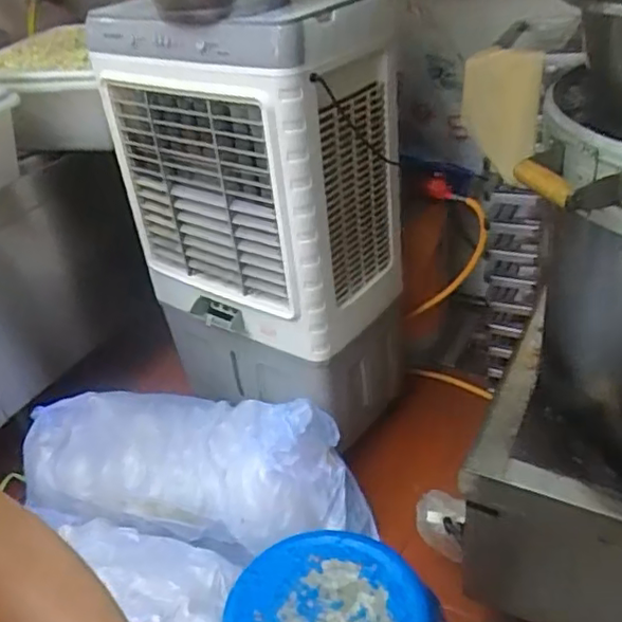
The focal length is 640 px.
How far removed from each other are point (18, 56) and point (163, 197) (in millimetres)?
492

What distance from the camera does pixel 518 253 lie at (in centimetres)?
161.4

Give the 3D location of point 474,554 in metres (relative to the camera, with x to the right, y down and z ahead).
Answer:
(0.292, 0.434, 1.151)

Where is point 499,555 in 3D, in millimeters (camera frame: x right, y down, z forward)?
(325, 421, 1111)

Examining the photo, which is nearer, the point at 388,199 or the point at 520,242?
the point at 388,199

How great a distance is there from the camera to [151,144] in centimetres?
131.3

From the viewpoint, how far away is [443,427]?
67.90 inches

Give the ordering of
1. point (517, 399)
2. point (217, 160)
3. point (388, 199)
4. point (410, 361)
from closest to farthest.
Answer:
point (517, 399), point (217, 160), point (388, 199), point (410, 361)

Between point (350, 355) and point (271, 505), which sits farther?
point (350, 355)

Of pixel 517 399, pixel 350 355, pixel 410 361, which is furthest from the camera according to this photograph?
pixel 410 361

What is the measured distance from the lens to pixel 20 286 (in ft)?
5.426

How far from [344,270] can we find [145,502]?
68.7 cm

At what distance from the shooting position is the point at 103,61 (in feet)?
4.191

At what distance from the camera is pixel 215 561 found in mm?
1288

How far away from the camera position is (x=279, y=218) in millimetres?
1231

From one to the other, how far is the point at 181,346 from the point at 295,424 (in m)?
0.412

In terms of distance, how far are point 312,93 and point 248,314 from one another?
529mm

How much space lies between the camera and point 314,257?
123.7 centimetres

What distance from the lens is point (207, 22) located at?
0.993 meters

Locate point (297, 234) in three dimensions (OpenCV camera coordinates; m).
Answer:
(-0.025, -0.148, 1.238)

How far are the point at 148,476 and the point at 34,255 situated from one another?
650 millimetres

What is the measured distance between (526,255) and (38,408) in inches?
49.50
